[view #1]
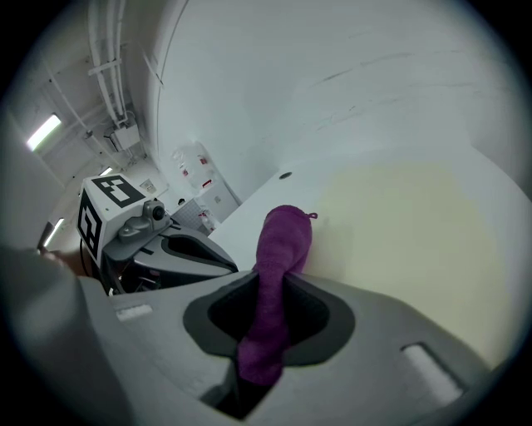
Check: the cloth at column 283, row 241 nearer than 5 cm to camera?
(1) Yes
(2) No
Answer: 2
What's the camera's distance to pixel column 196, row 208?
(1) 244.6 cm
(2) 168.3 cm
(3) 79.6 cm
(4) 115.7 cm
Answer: 1
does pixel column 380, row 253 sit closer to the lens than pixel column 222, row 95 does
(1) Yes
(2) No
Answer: 1
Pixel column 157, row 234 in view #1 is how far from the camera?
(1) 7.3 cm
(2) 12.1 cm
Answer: 2
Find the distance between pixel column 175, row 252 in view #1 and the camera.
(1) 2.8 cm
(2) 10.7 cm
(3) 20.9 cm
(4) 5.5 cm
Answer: 2
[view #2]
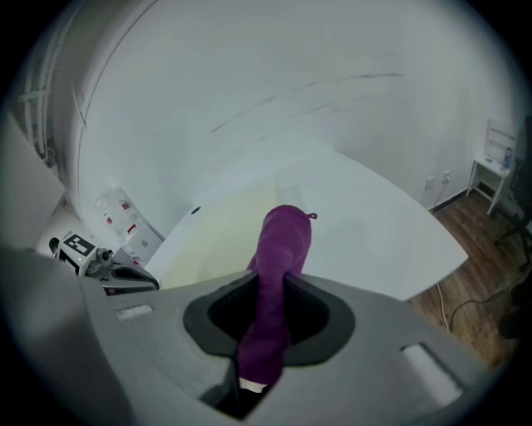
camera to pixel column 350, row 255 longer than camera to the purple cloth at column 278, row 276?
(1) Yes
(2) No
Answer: 1
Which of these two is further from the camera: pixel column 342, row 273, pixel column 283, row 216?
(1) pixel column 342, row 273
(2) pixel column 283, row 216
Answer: 1
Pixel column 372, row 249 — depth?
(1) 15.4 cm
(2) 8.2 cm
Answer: 1
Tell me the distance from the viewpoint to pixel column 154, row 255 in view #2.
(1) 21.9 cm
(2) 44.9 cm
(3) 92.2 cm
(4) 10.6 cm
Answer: 2
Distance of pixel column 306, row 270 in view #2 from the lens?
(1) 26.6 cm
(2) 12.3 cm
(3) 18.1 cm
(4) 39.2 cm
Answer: 3
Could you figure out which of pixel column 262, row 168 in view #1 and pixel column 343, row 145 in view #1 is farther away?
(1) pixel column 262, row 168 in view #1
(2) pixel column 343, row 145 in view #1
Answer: 1
